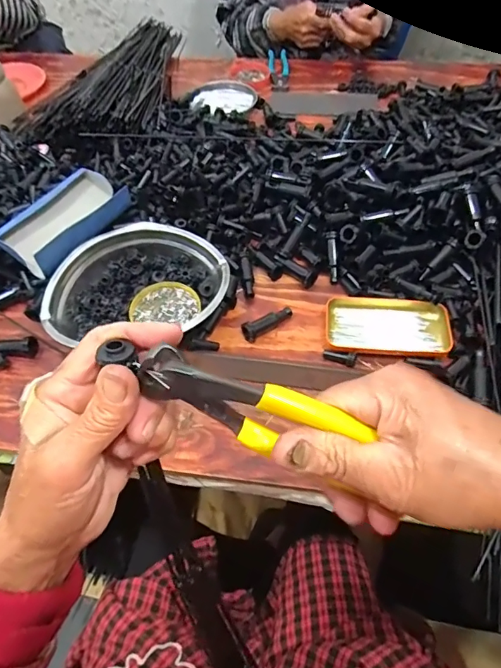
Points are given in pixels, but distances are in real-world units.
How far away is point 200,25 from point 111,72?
123.5 cm

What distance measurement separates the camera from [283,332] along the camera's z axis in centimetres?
58.4

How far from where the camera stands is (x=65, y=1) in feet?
6.339

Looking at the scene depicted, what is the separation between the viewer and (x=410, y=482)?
0.662 feet

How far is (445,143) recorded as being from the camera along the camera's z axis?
2.341 ft

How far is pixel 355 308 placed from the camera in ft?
1.968

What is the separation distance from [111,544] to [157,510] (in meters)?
0.137

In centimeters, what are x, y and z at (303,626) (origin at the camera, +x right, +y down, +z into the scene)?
(6.6, 36.1, 57.4)

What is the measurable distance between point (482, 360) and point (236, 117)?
0.604 metres

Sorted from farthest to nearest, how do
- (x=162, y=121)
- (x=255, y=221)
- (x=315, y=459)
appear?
(x=162, y=121)
(x=255, y=221)
(x=315, y=459)

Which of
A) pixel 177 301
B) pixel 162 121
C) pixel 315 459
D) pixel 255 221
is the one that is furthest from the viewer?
pixel 162 121

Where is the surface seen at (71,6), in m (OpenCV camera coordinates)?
(-0.748, -1.373, 1.946)

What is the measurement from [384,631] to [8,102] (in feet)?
3.311

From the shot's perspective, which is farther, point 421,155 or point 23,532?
point 421,155

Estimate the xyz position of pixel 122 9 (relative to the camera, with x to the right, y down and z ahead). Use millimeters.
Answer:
(-520, -1318, 1886)

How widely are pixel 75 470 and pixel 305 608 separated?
0.487 meters

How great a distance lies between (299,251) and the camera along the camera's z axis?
66.3 centimetres

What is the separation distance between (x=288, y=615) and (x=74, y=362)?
1.694ft

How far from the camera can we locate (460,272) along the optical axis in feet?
2.002

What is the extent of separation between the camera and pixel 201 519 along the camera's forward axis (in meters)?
1.196

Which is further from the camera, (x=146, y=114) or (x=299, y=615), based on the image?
(x=146, y=114)

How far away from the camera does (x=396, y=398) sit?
21.5 centimetres

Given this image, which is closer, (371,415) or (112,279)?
(371,415)
